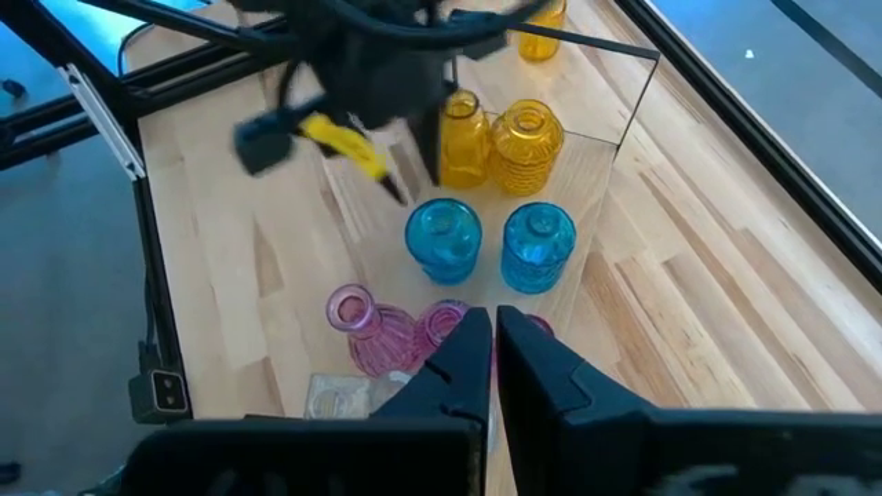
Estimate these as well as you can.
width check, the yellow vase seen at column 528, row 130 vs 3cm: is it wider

Yes.

